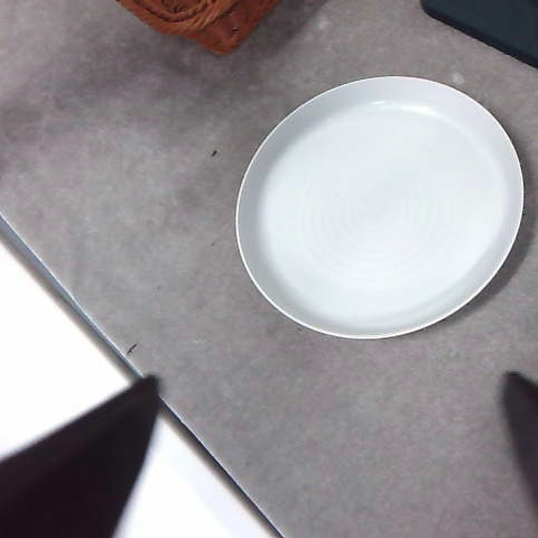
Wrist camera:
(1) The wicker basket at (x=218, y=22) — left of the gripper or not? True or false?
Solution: True.
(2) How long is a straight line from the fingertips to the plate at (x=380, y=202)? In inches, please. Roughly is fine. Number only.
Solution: 9
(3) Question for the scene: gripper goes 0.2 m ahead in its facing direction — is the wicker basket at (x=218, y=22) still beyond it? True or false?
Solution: True.
